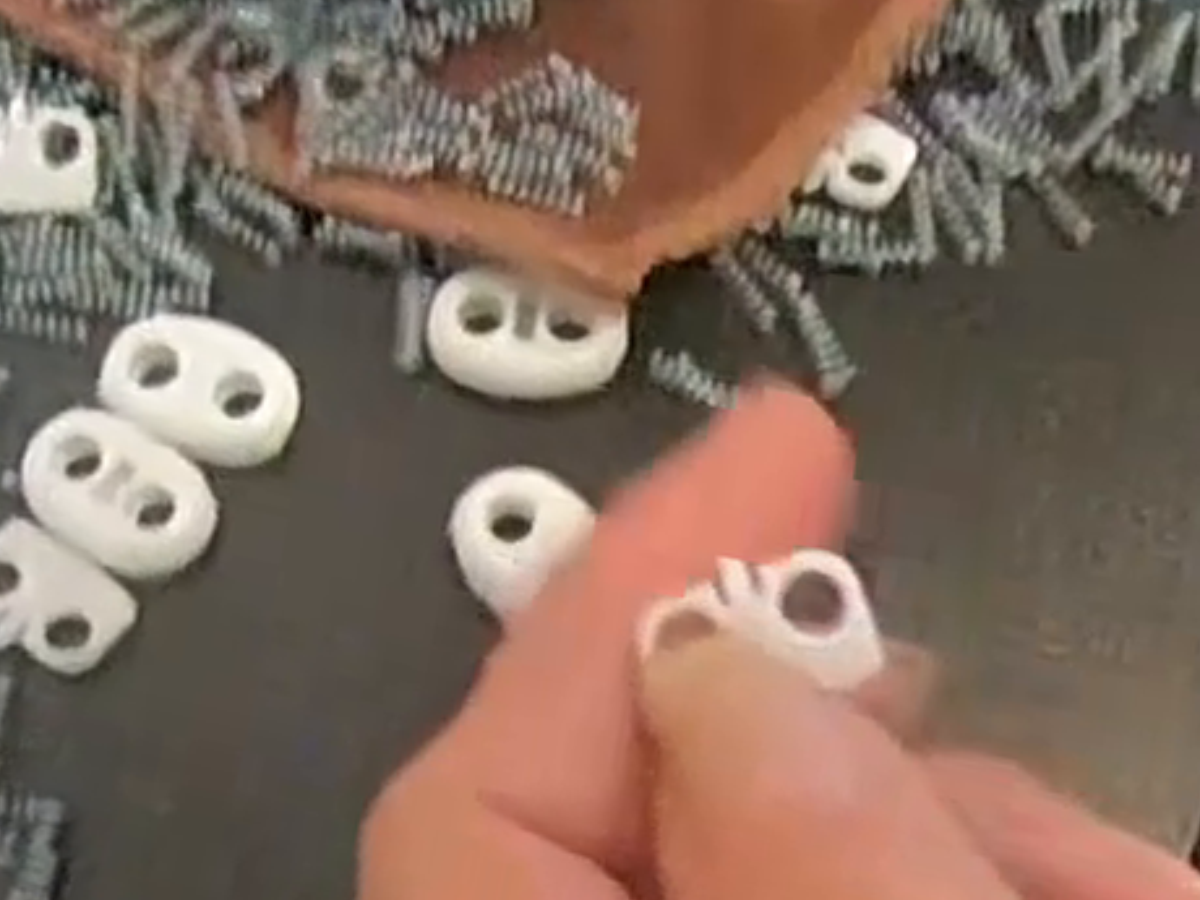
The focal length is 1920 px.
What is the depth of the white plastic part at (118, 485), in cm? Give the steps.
Endpoints: (31, 438), (206, 552)
Real size ≈ 2.3 cm
Size in pixels = sqrt((206 - 31)^2 + (552 - 438)^2) = 209 px
Distance from the camera = focal length * real size / size in pixels = 1920 * 2.3 / 209 = 21.1 cm
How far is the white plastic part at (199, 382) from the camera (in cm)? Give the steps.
Endpoints: (114, 338), (291, 437)
Real size ≈ 2.3 cm
Size in pixels = sqrt((291 - 114)^2 + (437 - 338)^2) = 203 px
Distance from the camera = focal length * real size / size in pixels = 1920 * 2.3 / 203 = 21.8 cm
